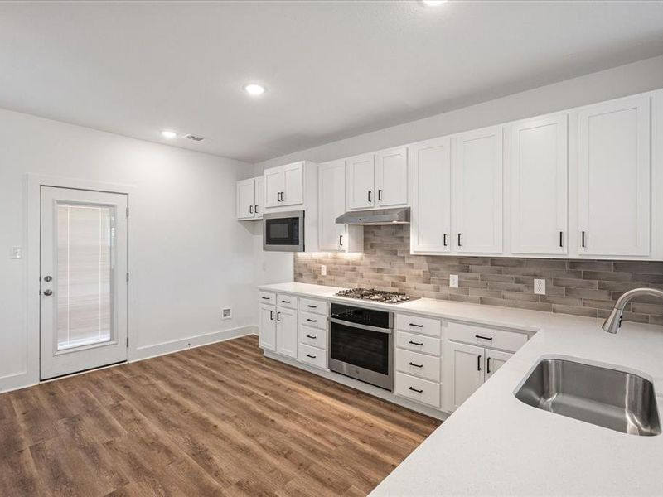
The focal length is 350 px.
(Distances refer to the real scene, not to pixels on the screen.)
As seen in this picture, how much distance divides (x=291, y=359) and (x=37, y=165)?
3.41 m

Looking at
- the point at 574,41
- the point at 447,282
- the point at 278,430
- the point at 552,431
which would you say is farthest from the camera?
the point at 447,282

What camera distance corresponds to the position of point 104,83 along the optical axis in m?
2.75

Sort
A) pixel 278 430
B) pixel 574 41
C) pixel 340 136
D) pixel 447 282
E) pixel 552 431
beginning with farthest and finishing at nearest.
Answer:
pixel 340 136 > pixel 447 282 > pixel 278 430 > pixel 574 41 > pixel 552 431

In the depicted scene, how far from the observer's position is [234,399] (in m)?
3.20

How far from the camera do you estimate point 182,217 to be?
4.71 metres

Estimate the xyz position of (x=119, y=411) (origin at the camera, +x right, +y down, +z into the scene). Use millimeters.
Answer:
(-1835, 1410, 2958)

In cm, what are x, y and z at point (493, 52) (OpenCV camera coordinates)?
(108, -131, 233)

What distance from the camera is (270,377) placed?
12.3 feet

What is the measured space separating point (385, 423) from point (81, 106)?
12.9ft

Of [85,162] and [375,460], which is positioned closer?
[375,460]

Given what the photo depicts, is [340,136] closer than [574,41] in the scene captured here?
No

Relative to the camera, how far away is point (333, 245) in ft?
12.9

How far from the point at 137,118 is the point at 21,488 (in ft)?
10.4

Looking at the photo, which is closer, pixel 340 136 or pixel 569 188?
pixel 569 188

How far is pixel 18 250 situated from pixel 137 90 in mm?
2077

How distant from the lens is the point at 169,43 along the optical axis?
2.21m

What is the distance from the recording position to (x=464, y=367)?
8.70ft

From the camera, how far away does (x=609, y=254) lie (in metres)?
2.30

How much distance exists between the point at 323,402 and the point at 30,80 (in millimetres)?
3624

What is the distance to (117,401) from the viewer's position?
3149 mm

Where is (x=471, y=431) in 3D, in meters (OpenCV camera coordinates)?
(0.41, 0.53, 1.02)

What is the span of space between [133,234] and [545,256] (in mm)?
4348
